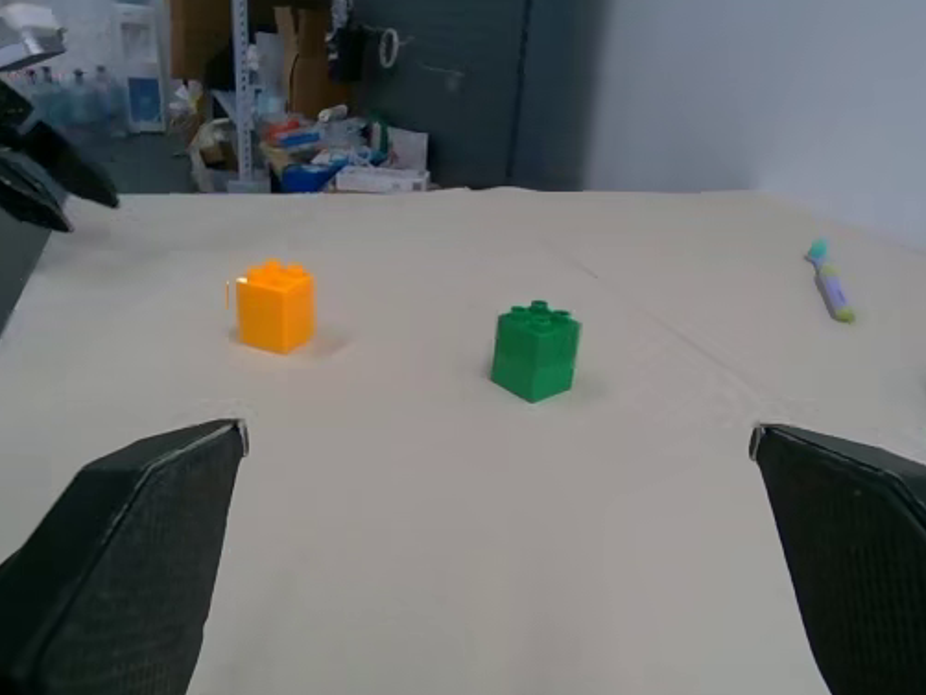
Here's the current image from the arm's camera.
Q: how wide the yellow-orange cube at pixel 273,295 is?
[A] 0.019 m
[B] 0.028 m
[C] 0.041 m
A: C
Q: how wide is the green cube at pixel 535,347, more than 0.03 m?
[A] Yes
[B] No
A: A
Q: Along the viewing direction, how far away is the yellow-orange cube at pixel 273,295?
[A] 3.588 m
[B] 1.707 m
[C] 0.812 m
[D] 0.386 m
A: D
